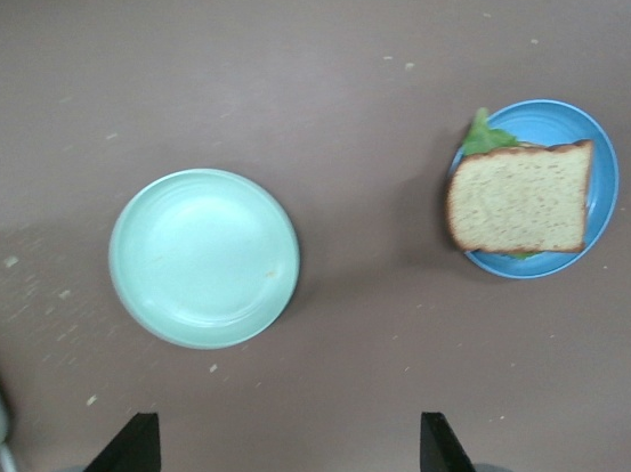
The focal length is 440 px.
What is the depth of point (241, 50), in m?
0.45
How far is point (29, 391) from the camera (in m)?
0.52
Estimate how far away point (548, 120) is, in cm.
48.5
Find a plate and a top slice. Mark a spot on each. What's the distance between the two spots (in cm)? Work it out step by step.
Plate: pixel (203, 254), depth ≈ 49.3 cm
Top slice: pixel (517, 198), depth ≈ 44.6 cm
Difference in the image plane ≈ 33.4 cm
Depth difference = 49.3 − 44.6 = 4.7 cm
Total distance = √(difference in the image plane² + depth difference²) = √(33.4² + 4.7²) = 33.7 cm
